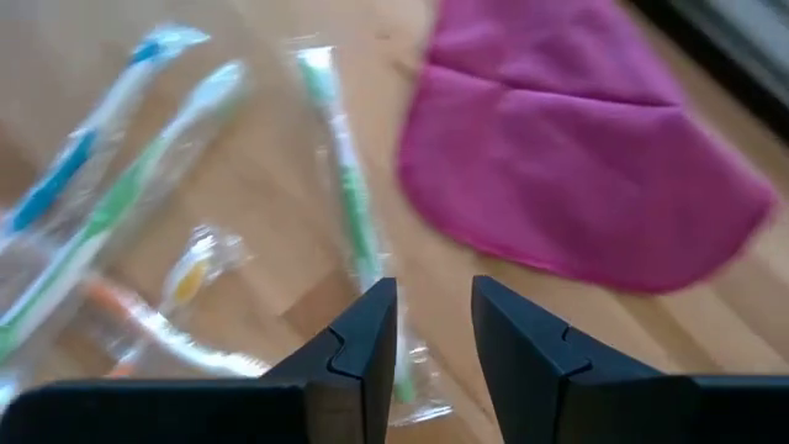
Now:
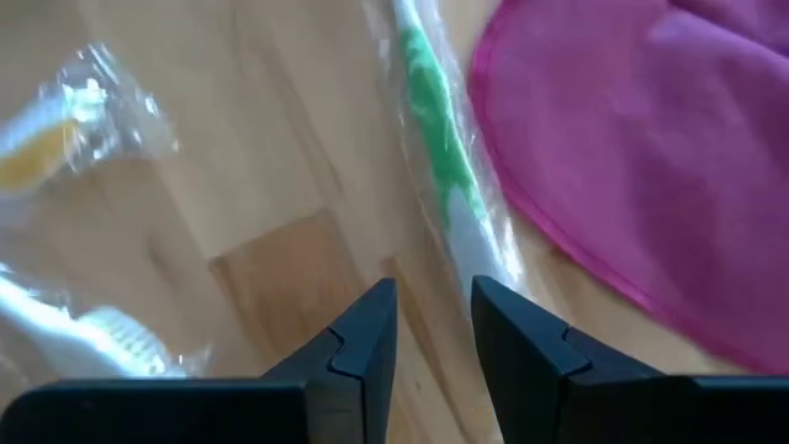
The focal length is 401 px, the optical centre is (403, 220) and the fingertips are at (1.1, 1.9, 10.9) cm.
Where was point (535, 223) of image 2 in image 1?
[461, 239]
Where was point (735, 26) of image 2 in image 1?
[548, 89]
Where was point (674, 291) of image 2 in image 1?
[571, 257]
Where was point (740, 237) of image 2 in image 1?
[611, 220]
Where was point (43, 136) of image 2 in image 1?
[191, 271]
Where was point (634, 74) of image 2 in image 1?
[497, 132]
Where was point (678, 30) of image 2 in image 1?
[515, 101]
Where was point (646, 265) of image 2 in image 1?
[545, 246]
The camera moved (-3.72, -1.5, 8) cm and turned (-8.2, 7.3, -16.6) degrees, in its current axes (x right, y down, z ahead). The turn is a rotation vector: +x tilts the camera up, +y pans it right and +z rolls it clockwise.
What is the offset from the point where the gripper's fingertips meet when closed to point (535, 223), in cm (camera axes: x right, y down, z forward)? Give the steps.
In image 1: (461, 239)
Lens distortion: small
With the camera's turn undone = (461, 239) rotated by (8.2, -7.3, 16.6) degrees = (411, 191)
Shift in x = 411 - 535 = -124 px
Pixels from centre = 411 - 403 = 8 px
Depth = (focal length × move right - pixels from centre × move ahead) / shift = (401 × (-3.72) - 8 × 8) / (-124) = (-1491.72 - 64) / (-124) = -1555.72 / (-124) = 12.5 cm
Right of the camera = (x - centre x) × depth / focal length = (535 - 403) × 12.5 / 401 = 4.1 cm
Down from the camera = (y - centre y) × depth / focal length = (223 - 220) × 12.5 / 401 = 0.1 cm
From the fingertips = (right, down, depth) - fingertips = (4.1, 0.1, 12.5) - (1.1, 1.9, 10.9) = (3.0, -1.8, 1.6) cm
Is that point where the fingertips would close? no
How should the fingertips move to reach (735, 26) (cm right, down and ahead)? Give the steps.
In image 1: (548, 89)
Lens distortion: small
With the camera's turn undone = (548, 89) rotated by (8.2, -7.3, 16.6) degrees = (538, 71)
Shift in x = 538 - 735 = -197 px
Pixels from centre = 538 - 403 = 135 px
Depth = (focal length × move right - pixels from centre × move ahead) / shift = (401 × (-3.72) - 135 × 8) / (-197) = (-1491.72 - 1080) / (-197) = -2571.72 / (-197) = 13.1 cm
Right of the camera ≈ 11.0 cm
Down from the camera ≈ -6.4 cm
From the fingertips = (right, down, depth) - fingertips = (11.0, -6.4, 13.1) - (1.1, 1.9, 10.9) = (9.9, -8.3, 2.2) cm
Is that point where the fingertips would close? no
